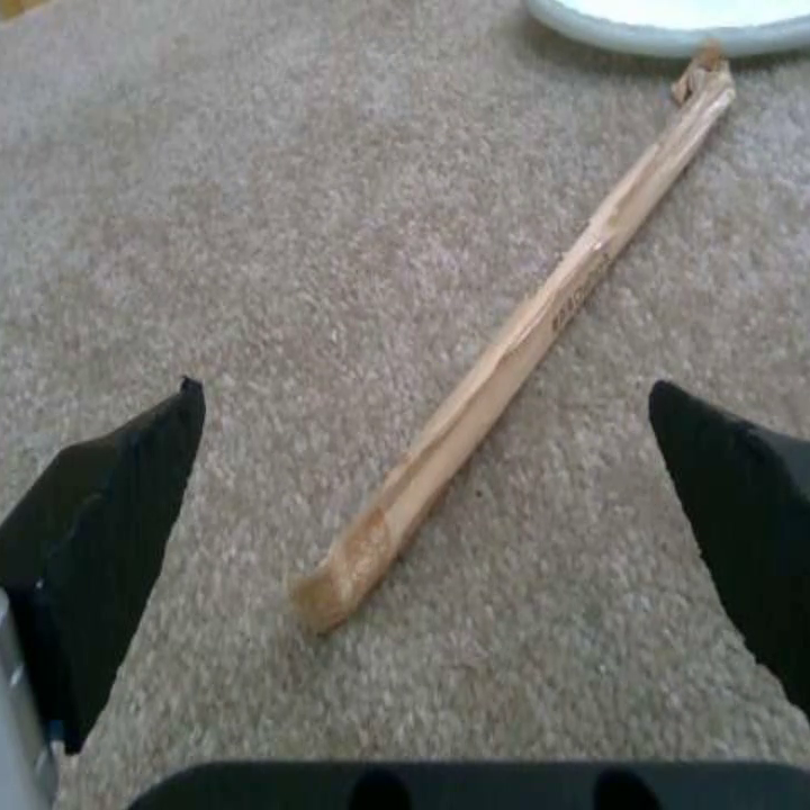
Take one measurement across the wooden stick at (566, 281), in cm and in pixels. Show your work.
True span ~ 24.4 cm
Endpoints: (304, 625), (729, 69)
Apparent span = sqrt((729 - 304)**2 + (625 - 69)**2) = 700 px
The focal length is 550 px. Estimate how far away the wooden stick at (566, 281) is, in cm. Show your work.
Distance from the camera = focal length * true span / apparent span = 550 * 24.4 / 700 = 19.2 cm
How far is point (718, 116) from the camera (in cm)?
22.8
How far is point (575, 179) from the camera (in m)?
0.238
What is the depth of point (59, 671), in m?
0.073
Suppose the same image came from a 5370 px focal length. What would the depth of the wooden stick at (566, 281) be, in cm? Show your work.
Distance from the camera = focal length * true span / apparent span = 5370 * 24.4 / 700 = 187.2 cm
